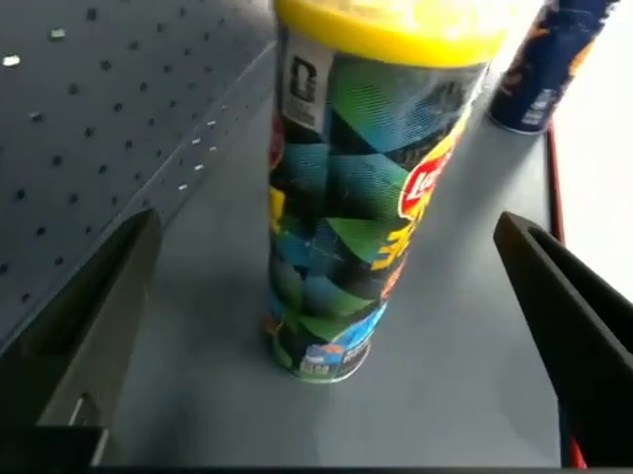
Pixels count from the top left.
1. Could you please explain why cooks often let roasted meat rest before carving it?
Resting lets the juices settle back through the meat, so less is lost when it is cut.
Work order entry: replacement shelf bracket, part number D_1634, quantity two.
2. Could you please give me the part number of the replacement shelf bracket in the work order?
The part number is D_1634.
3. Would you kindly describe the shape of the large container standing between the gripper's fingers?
It is a tall, upright cylinder.
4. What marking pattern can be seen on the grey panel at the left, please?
Rows of small holes
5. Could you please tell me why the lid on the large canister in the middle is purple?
The lid on that canister is actually yellow, not purple.
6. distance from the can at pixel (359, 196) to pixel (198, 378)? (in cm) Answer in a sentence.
My estimate is 16.3 cm.
